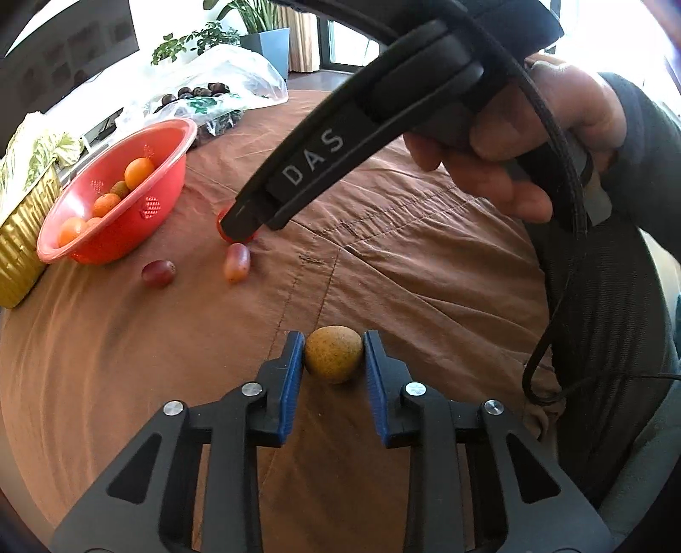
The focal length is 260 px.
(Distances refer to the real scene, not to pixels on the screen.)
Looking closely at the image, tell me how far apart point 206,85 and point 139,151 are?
9.97 inches

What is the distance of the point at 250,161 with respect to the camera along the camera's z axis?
23.7 cm

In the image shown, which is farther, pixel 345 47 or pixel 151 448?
pixel 345 47

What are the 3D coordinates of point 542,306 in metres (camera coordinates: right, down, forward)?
(0.139, 0.022, 0.132)

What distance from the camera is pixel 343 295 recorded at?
0.145 metres

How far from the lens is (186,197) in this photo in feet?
0.696

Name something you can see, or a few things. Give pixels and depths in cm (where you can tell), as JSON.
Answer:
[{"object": "red fruit", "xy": [221, 225]}, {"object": "creased brown cloth", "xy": [425, 263], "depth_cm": 15.5}, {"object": "speckled tan fruit", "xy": [334, 354], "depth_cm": 10.6}]

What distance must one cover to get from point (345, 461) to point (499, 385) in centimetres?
8.6

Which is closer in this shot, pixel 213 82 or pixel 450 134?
pixel 450 134

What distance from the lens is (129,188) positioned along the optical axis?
216 mm

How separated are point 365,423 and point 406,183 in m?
0.179

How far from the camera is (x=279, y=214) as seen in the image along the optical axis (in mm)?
78

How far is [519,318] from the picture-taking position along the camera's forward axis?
0.424ft

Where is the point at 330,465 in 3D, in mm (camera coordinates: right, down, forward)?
(-1, 87, 95)

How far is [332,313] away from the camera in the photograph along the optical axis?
0.140 metres

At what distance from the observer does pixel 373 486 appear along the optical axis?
0.289 feet

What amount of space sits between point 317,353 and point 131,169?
273 millimetres

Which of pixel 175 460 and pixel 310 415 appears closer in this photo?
pixel 175 460
